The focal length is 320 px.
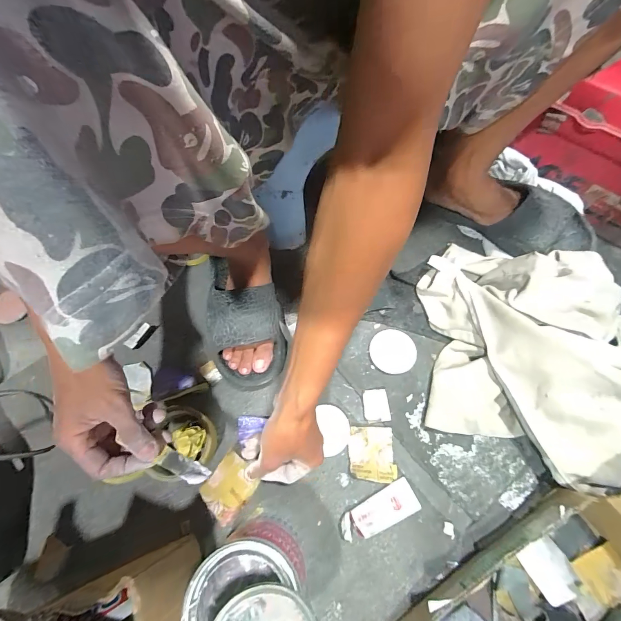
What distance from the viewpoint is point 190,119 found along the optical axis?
174 millimetres

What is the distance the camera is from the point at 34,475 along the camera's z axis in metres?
0.446

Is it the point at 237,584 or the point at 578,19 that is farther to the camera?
the point at 237,584

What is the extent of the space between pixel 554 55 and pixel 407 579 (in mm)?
573

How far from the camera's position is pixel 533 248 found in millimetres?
498

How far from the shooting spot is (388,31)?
165mm

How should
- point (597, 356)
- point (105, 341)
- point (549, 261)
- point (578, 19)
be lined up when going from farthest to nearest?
point (549, 261)
point (597, 356)
point (578, 19)
point (105, 341)

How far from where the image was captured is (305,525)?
1.355 feet

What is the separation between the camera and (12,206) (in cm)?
9.7

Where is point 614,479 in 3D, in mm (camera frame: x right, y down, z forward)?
(344, 192, 364)

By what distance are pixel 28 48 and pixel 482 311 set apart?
49.3cm

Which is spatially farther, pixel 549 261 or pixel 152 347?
pixel 152 347

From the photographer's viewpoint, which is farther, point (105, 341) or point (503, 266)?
point (503, 266)

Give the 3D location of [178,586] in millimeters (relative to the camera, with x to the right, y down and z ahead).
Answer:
(-134, 280, 327)

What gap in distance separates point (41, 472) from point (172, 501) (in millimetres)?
193

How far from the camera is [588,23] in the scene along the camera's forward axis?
0.267 metres

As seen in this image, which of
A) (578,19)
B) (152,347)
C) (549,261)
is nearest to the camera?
(578,19)

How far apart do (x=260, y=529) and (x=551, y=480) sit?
1.216 ft

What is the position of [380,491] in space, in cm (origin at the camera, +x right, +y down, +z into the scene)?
(9.0, 23.2, 41.2)

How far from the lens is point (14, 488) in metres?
0.451

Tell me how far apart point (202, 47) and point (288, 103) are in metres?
0.111

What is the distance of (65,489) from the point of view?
1.441 ft

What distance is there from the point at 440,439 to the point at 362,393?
118mm
